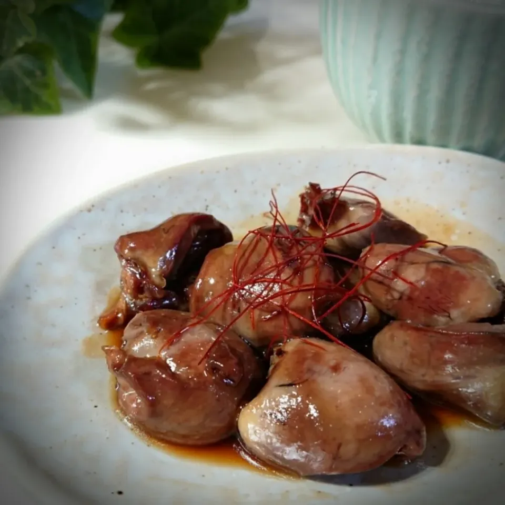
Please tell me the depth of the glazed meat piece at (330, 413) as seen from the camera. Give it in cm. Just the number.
20.3

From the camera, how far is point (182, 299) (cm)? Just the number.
24.8

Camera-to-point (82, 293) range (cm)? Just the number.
25.6

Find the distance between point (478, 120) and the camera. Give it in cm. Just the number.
27.8

